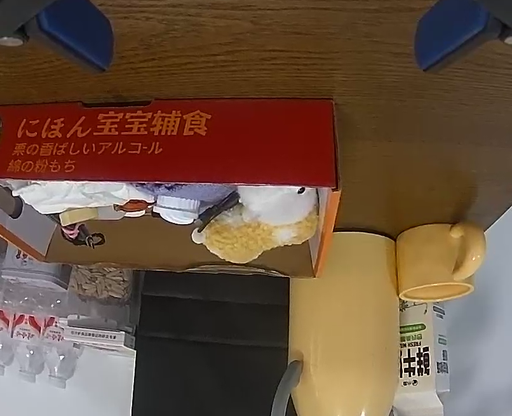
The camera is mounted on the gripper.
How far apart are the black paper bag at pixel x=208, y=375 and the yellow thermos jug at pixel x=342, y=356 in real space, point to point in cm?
That's roughly 23 centimeters.

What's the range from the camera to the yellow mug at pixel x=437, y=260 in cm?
52 centimeters.

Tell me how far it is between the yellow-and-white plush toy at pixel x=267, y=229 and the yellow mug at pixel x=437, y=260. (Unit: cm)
Around 25 centimeters.

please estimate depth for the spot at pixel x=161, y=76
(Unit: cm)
Looks like 32 centimeters.

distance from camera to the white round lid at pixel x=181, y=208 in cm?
It's 39 centimeters away.

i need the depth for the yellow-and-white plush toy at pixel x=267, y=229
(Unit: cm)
I'd estimate 39 centimeters.

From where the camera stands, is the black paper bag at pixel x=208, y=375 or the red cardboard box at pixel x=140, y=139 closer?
Pretty sure it's the red cardboard box.

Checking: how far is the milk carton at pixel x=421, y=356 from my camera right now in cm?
Approximately 59 centimeters.

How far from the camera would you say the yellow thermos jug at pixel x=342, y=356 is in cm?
That's 52 centimeters.

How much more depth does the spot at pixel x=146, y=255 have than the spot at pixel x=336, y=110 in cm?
The spot at pixel x=146, y=255 sits 18 centimeters further back.

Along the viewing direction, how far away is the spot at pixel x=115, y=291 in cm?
It's about 68 centimeters away.

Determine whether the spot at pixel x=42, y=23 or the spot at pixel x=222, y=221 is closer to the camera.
Pretty sure it's the spot at pixel x=42, y=23.

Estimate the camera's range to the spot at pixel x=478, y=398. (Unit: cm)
The spot at pixel x=478, y=398 sits about 72 centimeters away.

